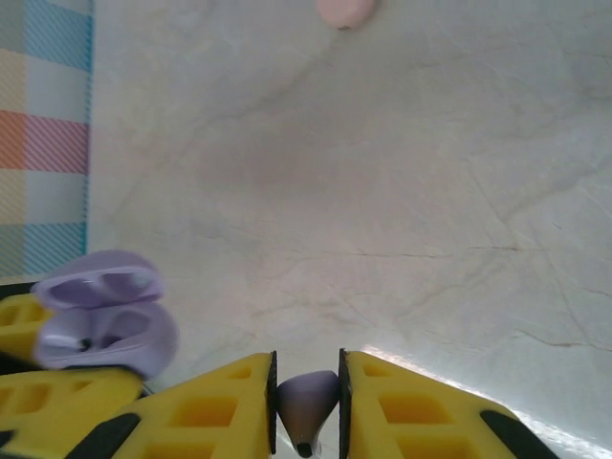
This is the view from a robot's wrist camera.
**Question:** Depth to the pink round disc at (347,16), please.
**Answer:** 10.0 inches.

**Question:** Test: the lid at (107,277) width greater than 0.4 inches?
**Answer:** Yes.

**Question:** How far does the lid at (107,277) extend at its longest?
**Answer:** 1.8 inches.

